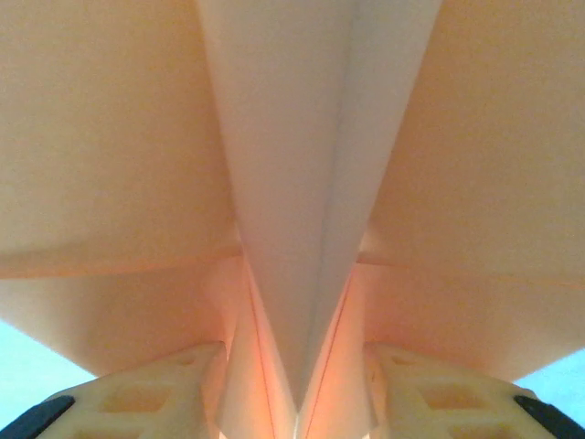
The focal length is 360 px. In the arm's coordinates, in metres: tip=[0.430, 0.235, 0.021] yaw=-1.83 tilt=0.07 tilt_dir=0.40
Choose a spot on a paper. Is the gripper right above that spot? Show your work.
Paper: pixel (302, 183)
Going straight down, the gripper lands at: (295, 359)
Gap right in the picture ≈ 0.001 m
Gap up in the picture ≈ 0.049 m
Picture right, in the arm's axes = (cos(yaw), sin(yaw)) = (cos(-1.83), sin(-1.83)) = (-0.256, -0.967)
Picture up, in the arm's axes = (-sin(yaw), cos(yaw)) = (0.967, -0.256)
Move = gap right × picture right + gap up × picture up = 0.001 × (-0.256, -0.967) + 0.049 × (0.967, -0.256) = (0.047, -0.014) m
Target = tip + move = (0.430, 0.235) + (0.047, -0.014) = (0.477, 0.221) m
Length of the move = √(0.047² + (-0.014)²) = 0.049 m
Lined up (within 0.02 m)? 0.049 ≥ 0.02, so no
